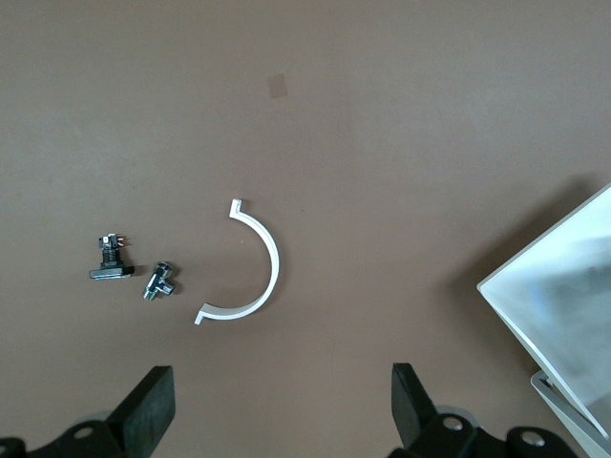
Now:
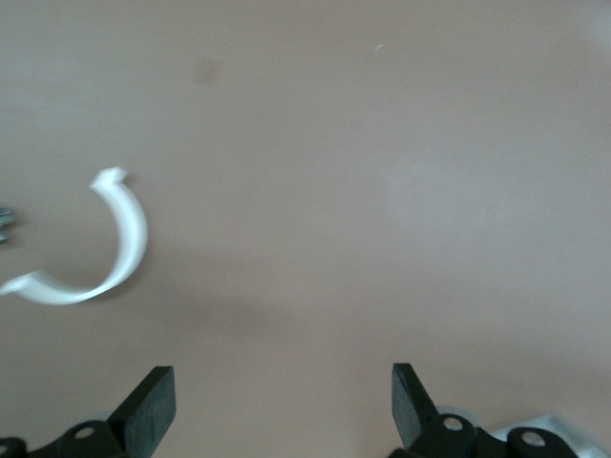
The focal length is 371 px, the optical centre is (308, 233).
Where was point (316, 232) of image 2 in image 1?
[420, 187]
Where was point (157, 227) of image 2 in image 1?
[285, 234]
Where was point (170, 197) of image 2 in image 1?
[287, 205]
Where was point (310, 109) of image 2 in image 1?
[377, 81]
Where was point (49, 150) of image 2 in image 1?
[177, 204]
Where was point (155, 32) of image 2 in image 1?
[222, 72]
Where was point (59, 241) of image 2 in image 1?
[213, 274]
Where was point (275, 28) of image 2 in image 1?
[320, 22]
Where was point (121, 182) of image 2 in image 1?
[243, 208]
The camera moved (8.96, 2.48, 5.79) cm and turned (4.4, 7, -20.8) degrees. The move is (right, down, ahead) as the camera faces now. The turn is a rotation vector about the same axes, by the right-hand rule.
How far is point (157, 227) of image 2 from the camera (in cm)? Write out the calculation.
Same point in image 1: (285, 234)
Lens distortion: small
Corrected for the turn = (285, 234) rotated by (-4.4, -7, 20.8) degrees = (236, 246)
Parallax in x = 236 − 157 = 79 px
Pixels from centre = 236 − 308 = -72 px
Depth = (focal length × move right − pixels from centre × move ahead) ÷ parallax = (371 × 8.96 − (-72) × 5.79) ÷ 79 = (3324.16 − (-416.88)) ÷ 79 = 3741.04 ÷ 79 = 47.4 cm
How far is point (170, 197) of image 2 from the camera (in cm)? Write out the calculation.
Same point in image 1: (287, 205)
Lens distortion: small
Corrected for the turn = (287, 205) rotated by (-4.4, -7, 20.8) degrees = (248, 219)
Parallax in x = 248 − 170 = 78 px
Pixels from centre = 248 − 308 = -60 px
Depth = (focal length × move right − pixels from centre × move ahead) ÷ parallax = (371 × 8.96 − (-60) × 5.79) ÷ 78 = (3324.16 − (-347.4)) ÷ 78 = 3671.56 ÷ 78 = 47.1 cm
